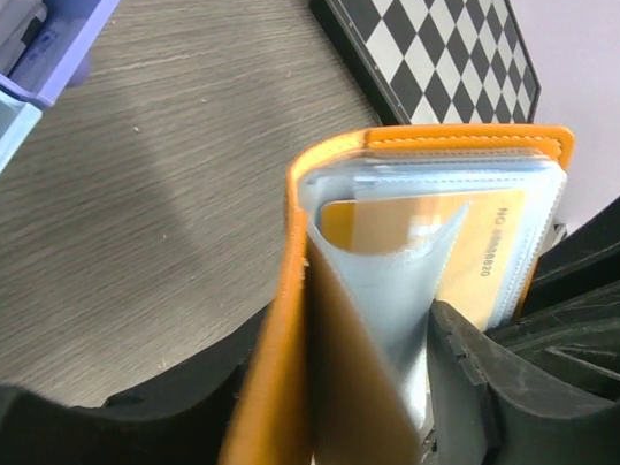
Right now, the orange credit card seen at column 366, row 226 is 4cm from the gripper tips.
